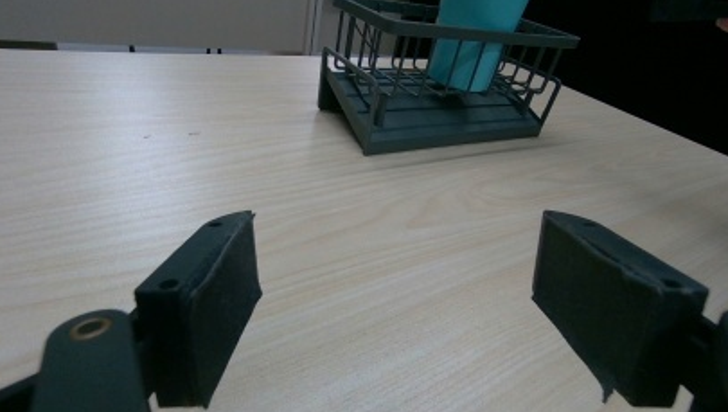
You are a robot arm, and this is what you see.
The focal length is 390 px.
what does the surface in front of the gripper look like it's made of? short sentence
It looks like light wood or a wood-effect laminate.

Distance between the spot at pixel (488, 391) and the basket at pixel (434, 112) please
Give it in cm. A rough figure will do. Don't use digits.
twenty-seven centimetres

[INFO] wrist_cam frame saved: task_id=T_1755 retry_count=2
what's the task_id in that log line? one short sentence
The task_id is T_1755.

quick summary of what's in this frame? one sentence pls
A dark wire rack holding a teal cup sits on a pale wood-look table, with two black gripper fingers in the foreground.

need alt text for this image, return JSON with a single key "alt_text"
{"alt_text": "Open black gripper fingers over a pale wood-grain table, with a teal cup in a dark wire rack behind them"}

